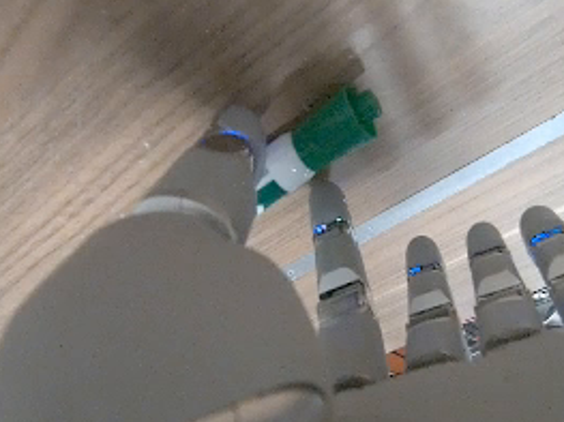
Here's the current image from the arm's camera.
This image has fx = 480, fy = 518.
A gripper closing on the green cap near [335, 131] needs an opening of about 1.5 centimetres.
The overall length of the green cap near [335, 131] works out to 2.8 centimetres.
